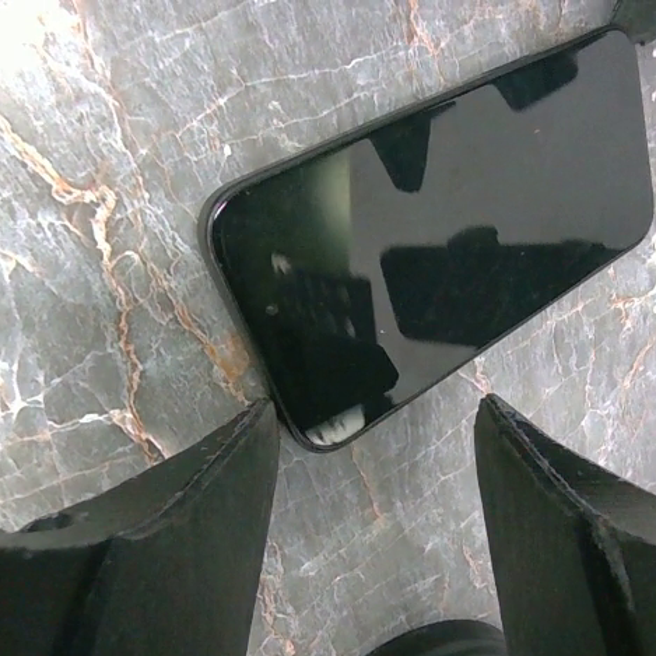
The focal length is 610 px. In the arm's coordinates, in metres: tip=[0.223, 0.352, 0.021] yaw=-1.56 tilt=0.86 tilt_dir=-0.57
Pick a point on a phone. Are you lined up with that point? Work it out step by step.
Phone: at (393, 245)
Where the gripper would land if it went straight down: (354, 396)
Gap right in the image ≈ 0.011 m
Gap up in the image ≈ 0.039 m
Image right, in the arm's axes = (cos(yaw), sin(yaw)) = (cos(-1.56), sin(-1.56)) = (0.011, -1.000)
Image up, in the arm's axes = (-sin(yaw), cos(yaw)) = (1.000, 0.011)
Move = gap right * image right + gap up * image up = 0.011 * (0.011, -1.000) + 0.039 * (1.000, 0.011) = (0.039, -0.011) m
Target = tip + move = (0.223, 0.352) + (0.039, -0.011) = (0.262, 0.341) m
Length of the move = sqrt(0.039^2 + (-0.011)^2) = 0.041 m
Lined up (within 0.02 m)? 0.041 >= 0.02, so no
